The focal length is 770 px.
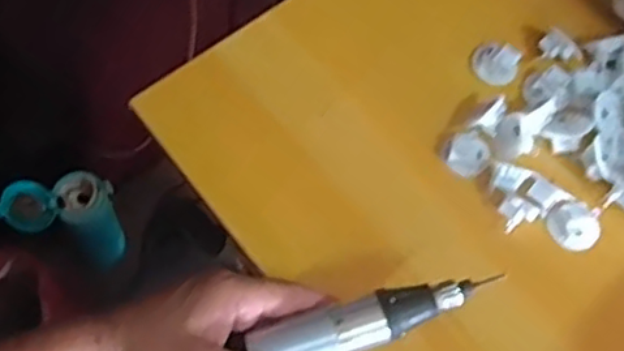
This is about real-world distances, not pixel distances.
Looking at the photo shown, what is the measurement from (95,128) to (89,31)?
0.14 m

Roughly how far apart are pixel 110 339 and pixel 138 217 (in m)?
0.59

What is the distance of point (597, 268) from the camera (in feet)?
1.77

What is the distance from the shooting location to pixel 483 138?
1.822ft

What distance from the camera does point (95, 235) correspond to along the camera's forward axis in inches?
34.08

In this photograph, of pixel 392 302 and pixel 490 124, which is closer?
pixel 392 302

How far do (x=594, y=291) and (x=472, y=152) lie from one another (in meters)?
0.12

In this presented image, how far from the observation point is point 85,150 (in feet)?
2.81

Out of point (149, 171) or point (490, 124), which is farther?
point (149, 171)

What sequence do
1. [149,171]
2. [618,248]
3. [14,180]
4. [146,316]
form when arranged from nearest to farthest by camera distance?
[146,316], [618,248], [14,180], [149,171]

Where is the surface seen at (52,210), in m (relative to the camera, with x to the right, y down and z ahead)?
(-0.285, 0.038, 0.815)

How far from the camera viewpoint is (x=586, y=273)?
540 mm

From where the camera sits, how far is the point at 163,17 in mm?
775

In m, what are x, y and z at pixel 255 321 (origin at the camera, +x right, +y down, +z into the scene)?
(-0.034, 0.088, 0.458)

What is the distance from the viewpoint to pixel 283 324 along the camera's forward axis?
0.46 meters

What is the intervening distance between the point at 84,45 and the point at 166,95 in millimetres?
210

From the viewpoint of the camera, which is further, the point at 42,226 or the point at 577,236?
the point at 42,226

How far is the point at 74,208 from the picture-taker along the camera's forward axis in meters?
0.83

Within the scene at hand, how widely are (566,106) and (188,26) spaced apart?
1.295ft

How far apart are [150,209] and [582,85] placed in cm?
59.9

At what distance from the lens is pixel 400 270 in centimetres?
52.4

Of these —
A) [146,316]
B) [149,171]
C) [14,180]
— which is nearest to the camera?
[146,316]

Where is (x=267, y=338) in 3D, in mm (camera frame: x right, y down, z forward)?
(-26, 97, 453)
